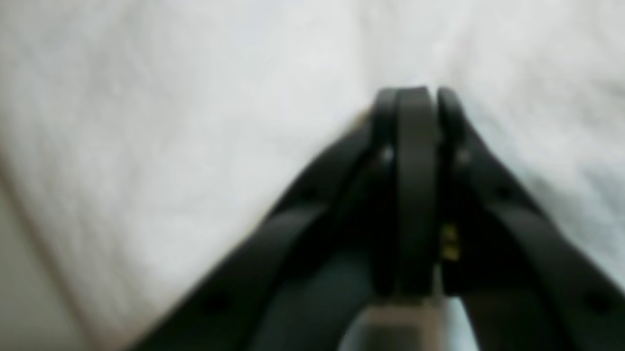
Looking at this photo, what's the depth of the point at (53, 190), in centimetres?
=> 16.4 centimetres
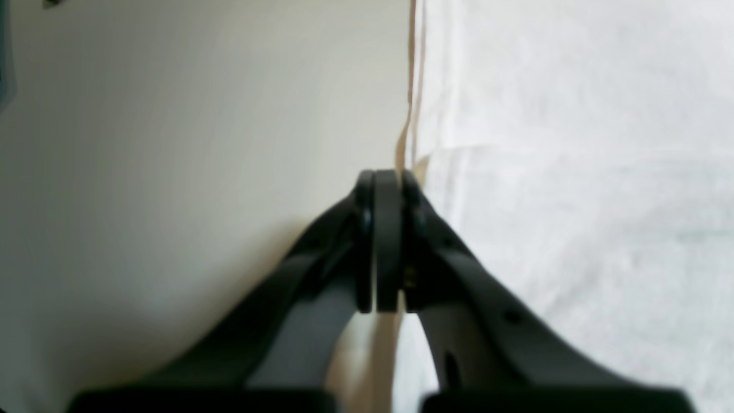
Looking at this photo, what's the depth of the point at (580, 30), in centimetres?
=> 14.4 centimetres
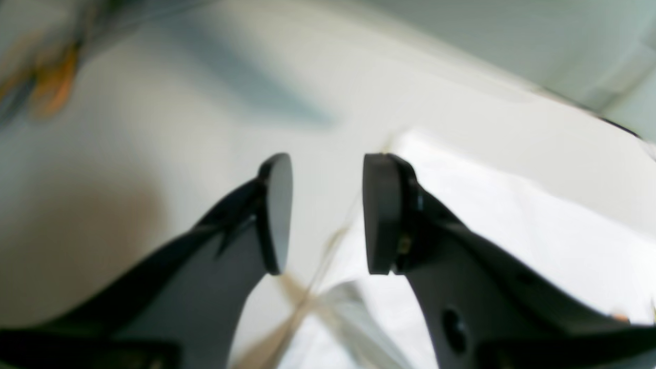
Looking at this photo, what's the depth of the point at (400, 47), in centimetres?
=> 42.9 centimetres
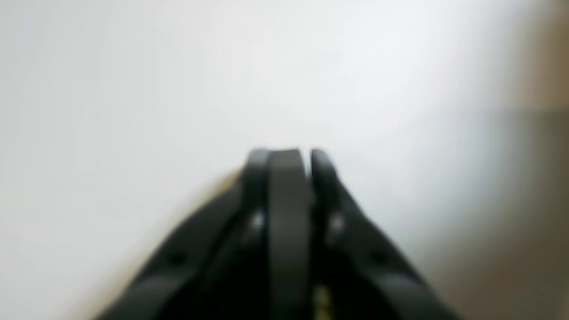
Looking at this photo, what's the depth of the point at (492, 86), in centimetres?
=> 12.5 centimetres
